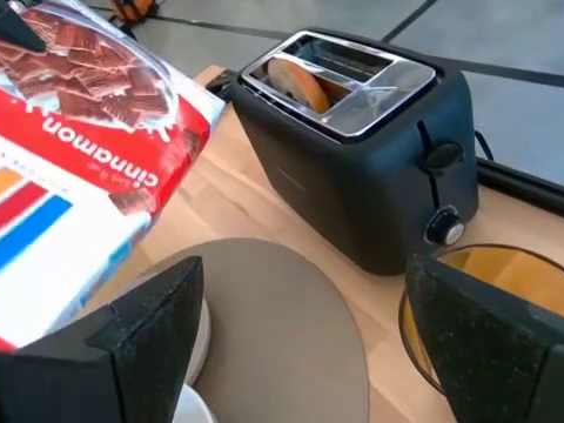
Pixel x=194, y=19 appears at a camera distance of 154.3 inches.
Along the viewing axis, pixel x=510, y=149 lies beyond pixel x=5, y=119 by 47.0 inches.
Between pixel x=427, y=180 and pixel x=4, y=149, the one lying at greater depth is pixel x=427, y=180.
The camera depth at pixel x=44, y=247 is 9.1 inches.
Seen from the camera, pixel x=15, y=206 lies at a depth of 9.2 inches.
